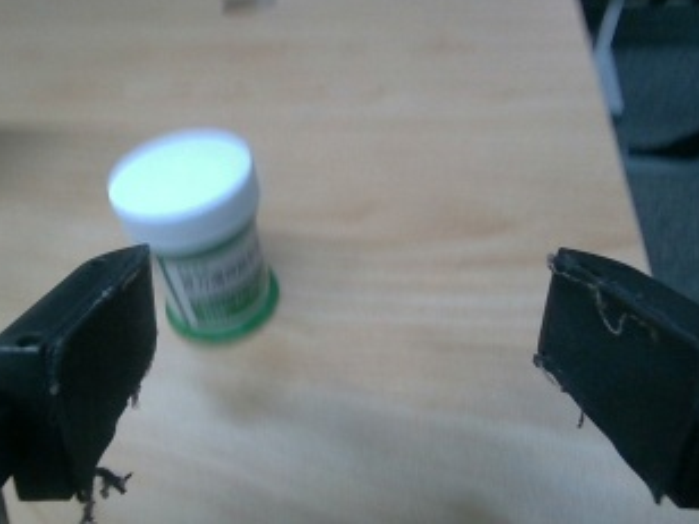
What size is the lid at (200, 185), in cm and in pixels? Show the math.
Physical size ≈ 3.8 cm
Edge pixels: (118, 216), (252, 166)
Size in the image = √((252 - 118)² + (216 - 166)²) = 143 px
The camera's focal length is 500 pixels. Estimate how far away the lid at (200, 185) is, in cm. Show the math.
Depth = focal length · physical size / size in the image = 500 · 3.8 / 143 = 13.3 cm
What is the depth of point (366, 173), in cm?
21.8
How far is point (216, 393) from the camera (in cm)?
14.7
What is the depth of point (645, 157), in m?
1.247
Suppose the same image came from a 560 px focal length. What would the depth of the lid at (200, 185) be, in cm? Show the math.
Depth = focal length · physical size / size in the image = 560 · 3.8 / 143 = 14.9 cm
